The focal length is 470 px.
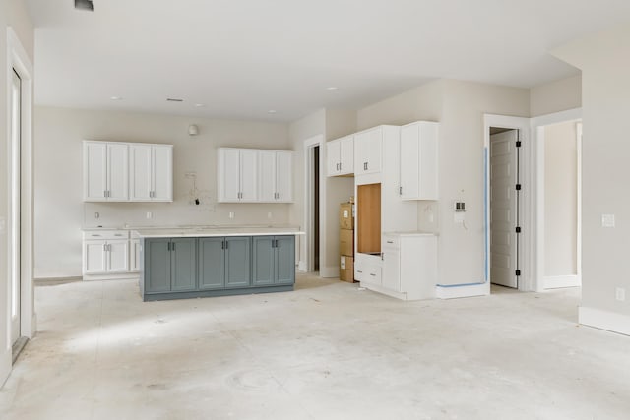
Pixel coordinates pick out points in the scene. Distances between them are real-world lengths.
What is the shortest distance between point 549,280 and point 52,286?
7.53 meters

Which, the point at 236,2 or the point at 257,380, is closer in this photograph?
the point at 257,380

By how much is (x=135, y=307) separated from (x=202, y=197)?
11.8 feet

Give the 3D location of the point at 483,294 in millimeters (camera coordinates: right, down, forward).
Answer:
(2319, 1163, 6402)

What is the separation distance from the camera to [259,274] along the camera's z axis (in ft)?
21.3

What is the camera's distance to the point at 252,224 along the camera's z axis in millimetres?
9359

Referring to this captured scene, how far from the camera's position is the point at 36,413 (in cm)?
270

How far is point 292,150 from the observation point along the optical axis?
945cm

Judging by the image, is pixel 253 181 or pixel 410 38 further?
pixel 253 181

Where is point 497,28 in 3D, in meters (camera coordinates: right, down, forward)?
(1.77, -1.77, 4.52)

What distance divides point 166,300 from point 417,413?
4.21m

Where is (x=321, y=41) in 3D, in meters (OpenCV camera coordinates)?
(0.07, -1.76, 4.87)

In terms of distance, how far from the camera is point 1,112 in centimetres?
317

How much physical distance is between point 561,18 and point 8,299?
205 inches

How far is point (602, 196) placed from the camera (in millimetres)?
4695

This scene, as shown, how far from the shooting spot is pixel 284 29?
4.52 metres

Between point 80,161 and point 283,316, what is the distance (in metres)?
5.19

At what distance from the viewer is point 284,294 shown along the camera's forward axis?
6.45 meters

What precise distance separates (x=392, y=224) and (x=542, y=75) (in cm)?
275

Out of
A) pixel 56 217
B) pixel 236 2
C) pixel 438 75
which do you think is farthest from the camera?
pixel 56 217

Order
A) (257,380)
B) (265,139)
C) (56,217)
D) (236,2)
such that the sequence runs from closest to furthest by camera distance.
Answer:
1. (257,380)
2. (236,2)
3. (56,217)
4. (265,139)

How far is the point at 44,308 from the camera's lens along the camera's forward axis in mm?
5656
